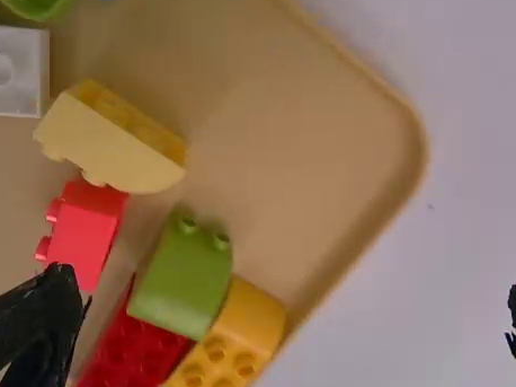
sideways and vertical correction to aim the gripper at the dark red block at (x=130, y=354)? You'd go 2.7 inches to the left and 3.8 inches down.
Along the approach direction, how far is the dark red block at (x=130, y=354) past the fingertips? 2.2 inches ahead.
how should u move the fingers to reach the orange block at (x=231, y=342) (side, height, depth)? Roughly 1.1 inches to the left, 3.8 inches down and 2.5 inches forward.
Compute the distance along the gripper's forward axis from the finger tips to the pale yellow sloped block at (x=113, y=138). I'd say 2.6 inches.
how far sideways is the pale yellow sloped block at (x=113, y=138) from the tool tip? For the pale yellow sloped block at (x=113, y=138): 2.5 inches to the left.
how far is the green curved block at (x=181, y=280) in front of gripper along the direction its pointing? 2.5 inches in the pointing direction.
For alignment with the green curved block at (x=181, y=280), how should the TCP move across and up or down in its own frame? The in-plane displacement from the gripper axis to the green curved block at (x=181, y=280) amounts to 1.8 inches to the left and 2.3 inches down.
